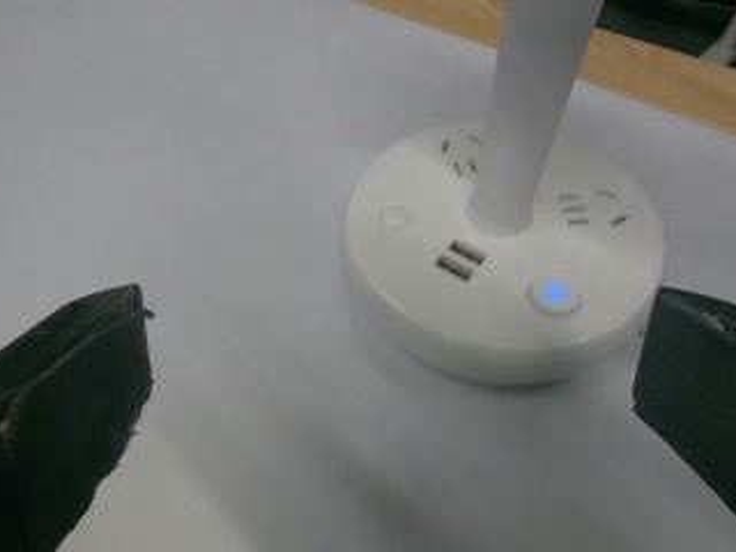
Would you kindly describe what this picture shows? Two dark gripper fingers frame a white surface on which stands a round white base with sockets, USB ports, a glowing blue symbol and an upright post.
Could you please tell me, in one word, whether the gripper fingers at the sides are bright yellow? No
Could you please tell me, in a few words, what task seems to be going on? Possibly pressing a button
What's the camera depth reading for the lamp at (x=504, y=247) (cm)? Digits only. 17.8
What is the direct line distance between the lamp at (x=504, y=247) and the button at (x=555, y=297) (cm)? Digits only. 2.5
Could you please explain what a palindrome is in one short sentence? A palindrome is a word or phrase that reads the same forwards and backwards.
